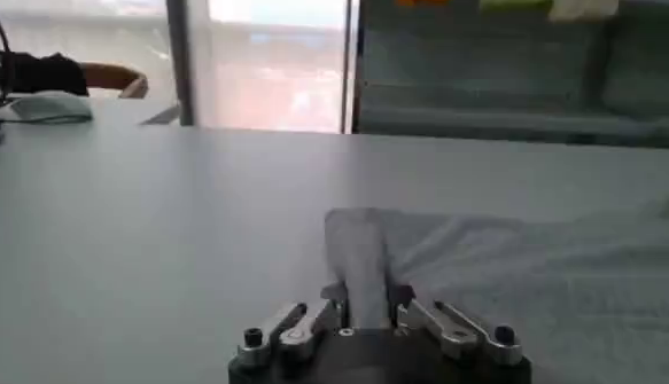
**Camera-to-pixel column 487, row 73 range?**
That's 1.40 metres.

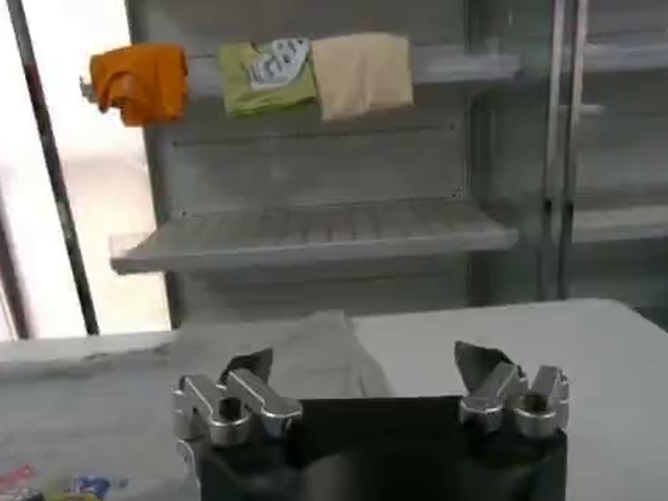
**Camera-to-pixel column 388, row 171 range?**
That's 1.34 metres.

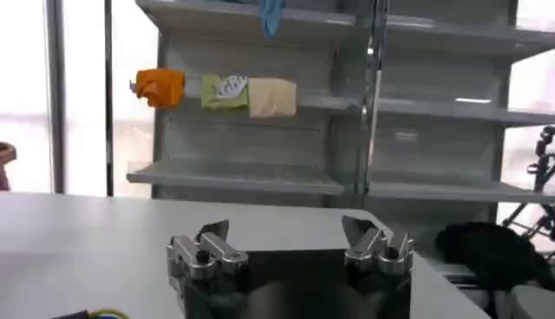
**Camera-to-pixel column 460, row 276 range?**
That's 1.22 metres.

